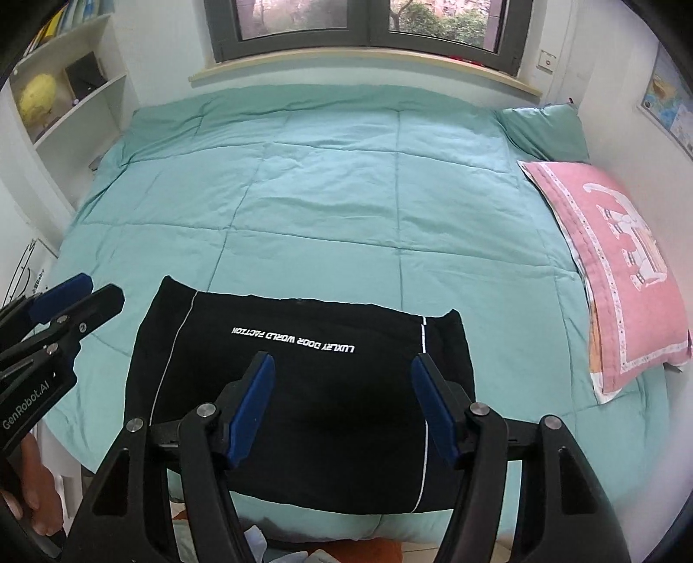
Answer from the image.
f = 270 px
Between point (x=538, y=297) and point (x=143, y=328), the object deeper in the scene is point (x=538, y=297).
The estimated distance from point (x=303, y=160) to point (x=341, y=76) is 0.42 metres.
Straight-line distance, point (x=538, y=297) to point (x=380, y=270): 0.34 metres.
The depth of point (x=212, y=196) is 0.60 metres.
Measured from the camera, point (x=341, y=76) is 0.73 metres away.
